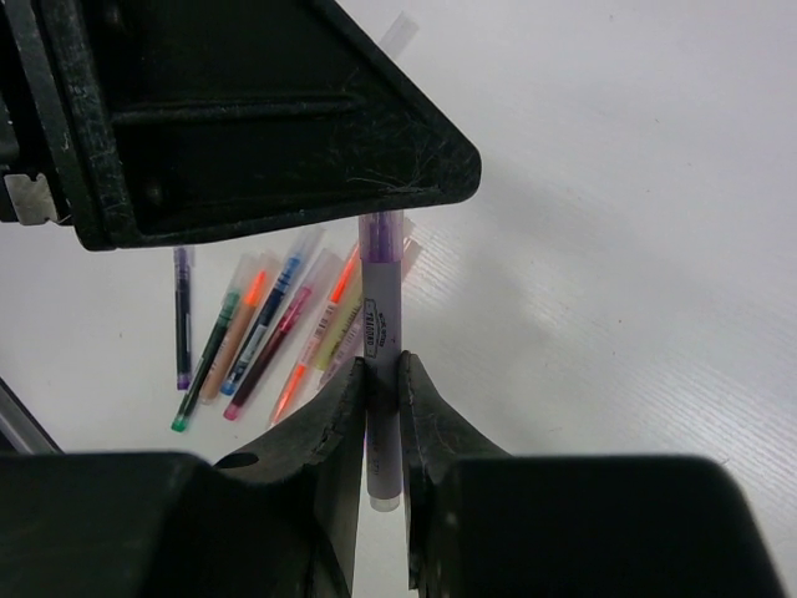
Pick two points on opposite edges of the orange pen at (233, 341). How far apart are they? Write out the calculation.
True size ≈ 11.7 cm
Opposite edges: (205, 402), (273, 257)
Size in the image = √((273 - 205)² + (402 - 257)²) = 160 px
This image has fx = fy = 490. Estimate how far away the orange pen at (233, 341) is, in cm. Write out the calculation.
Depth = focal length · true size / size in the image = 490 · 11.7 / 160 = 35.8 cm
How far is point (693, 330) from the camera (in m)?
0.27
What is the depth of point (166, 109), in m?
0.09
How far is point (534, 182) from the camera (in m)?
0.31
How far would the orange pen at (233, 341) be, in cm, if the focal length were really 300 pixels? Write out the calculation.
Depth = focal length · true size / size in the image = 300 · 11.7 / 160 = 21.9 cm
